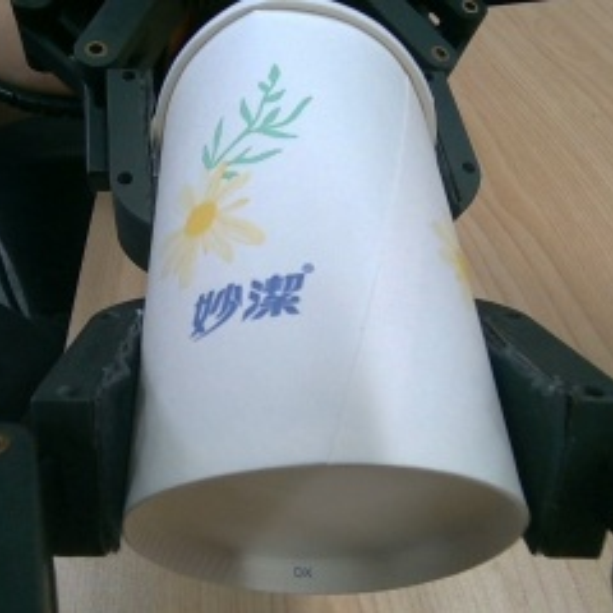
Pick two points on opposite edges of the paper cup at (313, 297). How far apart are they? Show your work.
Physical span ~ 4.8 cm
Edge pixels: (149, 297), (471, 297)
Apparent span = 471 - 149 = 322 px
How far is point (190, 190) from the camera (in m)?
0.084
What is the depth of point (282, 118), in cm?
8.2
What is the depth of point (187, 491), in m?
0.067
